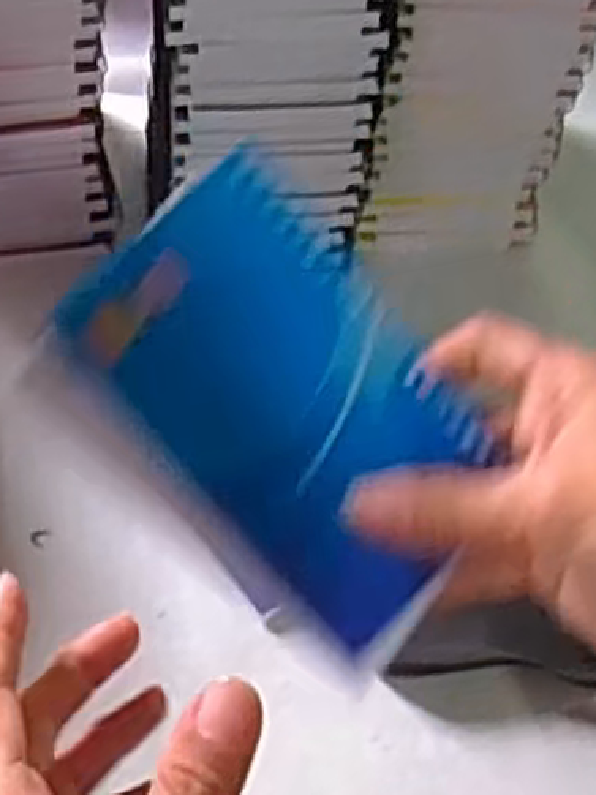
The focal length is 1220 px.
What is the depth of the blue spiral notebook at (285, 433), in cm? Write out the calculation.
Endpoints: (107, 255), (426, 611)
Real span ≈ 13.4 cm
Apparent span = √((426 - 107)² + (611 - 255)²) = 478 px
Depth = focal length × real span / apparent span = 1220 × 13.4 / 478 = 34.2 cm
